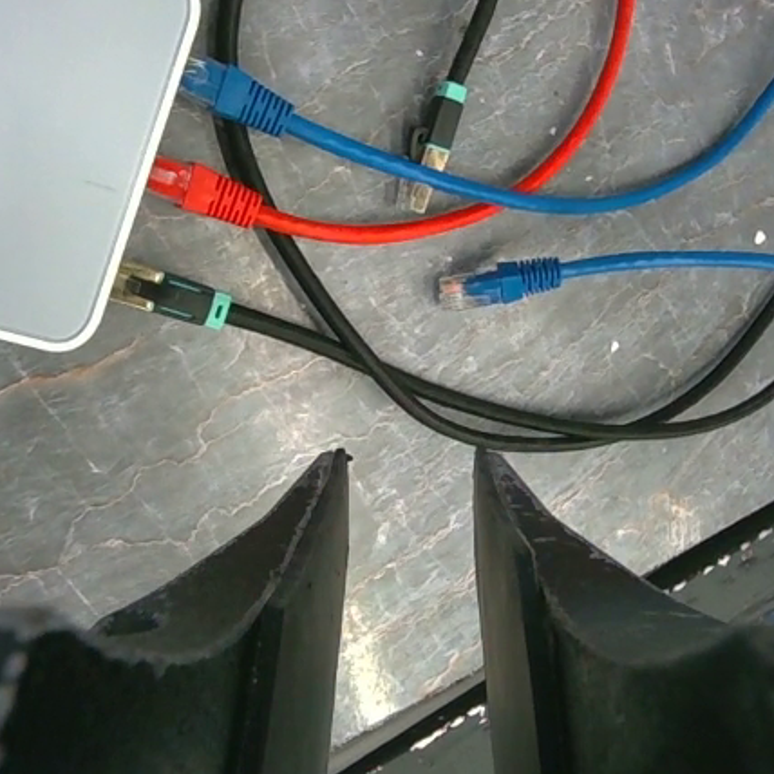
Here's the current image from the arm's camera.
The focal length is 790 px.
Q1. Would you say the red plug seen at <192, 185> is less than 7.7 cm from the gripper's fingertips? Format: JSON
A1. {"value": false}

